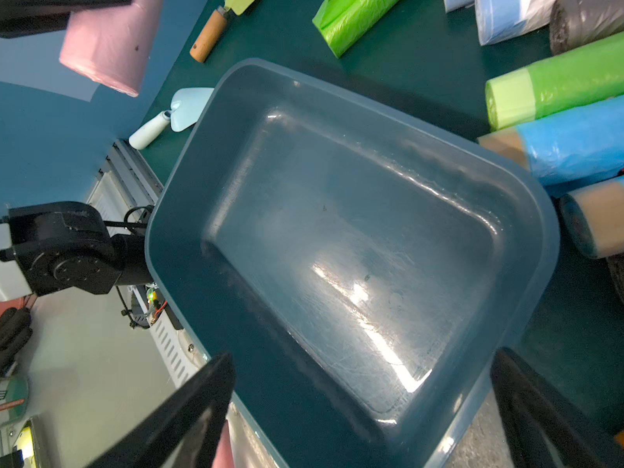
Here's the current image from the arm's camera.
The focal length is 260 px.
Moving forward 8 centimetres along where it's aimed, does the hand stay short of the pink roll at column 108, row 39? True or false?
Answer:
True.
The grey roll at column 582, row 20: offset from the fingertips, in the hand frame in cm?
Answer:
16.0 centimetres right / 12.6 centimetres up / 16.8 centimetres forward.
How far must I translate sideways so my jaws align with the pink roll at column 108, row 39 in cm?
Answer:
16.2 centimetres left.
